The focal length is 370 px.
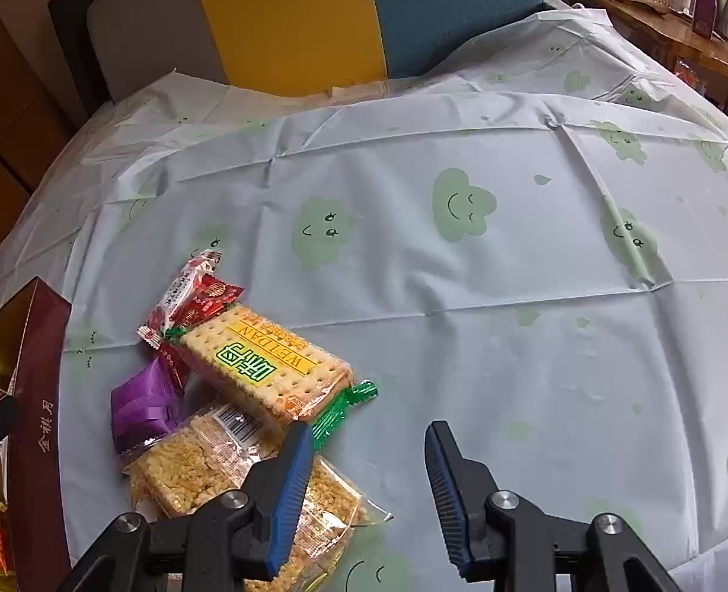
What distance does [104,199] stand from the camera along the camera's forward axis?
321mm

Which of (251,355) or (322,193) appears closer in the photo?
(251,355)

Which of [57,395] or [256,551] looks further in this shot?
[57,395]

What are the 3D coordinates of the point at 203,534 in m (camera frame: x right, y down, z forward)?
(-0.034, 0.049, 0.058)

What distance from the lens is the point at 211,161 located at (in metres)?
0.322

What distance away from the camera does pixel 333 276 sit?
0.226 m

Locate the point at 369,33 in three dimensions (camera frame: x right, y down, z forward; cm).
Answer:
(0.9, -57.7, 64.7)

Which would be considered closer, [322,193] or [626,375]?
[626,375]

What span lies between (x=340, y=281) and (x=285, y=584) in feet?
0.552

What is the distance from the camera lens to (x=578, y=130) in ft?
0.857

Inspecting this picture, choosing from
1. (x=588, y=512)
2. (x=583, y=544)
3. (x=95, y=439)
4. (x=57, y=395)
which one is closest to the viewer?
(x=583, y=544)

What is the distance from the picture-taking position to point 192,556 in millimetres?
52

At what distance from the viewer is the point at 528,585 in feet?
0.145

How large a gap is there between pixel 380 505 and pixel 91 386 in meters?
0.230

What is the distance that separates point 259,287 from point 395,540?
171 mm

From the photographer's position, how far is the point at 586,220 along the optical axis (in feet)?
0.702

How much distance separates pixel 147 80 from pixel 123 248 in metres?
0.758

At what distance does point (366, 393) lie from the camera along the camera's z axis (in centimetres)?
17.9

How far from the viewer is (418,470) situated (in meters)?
0.158

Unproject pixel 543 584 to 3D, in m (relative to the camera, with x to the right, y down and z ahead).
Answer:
(0.033, 0.051, 0.044)

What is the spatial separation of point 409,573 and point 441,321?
132 mm

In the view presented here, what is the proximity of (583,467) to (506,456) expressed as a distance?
0.041 meters

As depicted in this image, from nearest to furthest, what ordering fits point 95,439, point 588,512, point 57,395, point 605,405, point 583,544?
point 583,544, point 588,512, point 605,405, point 95,439, point 57,395
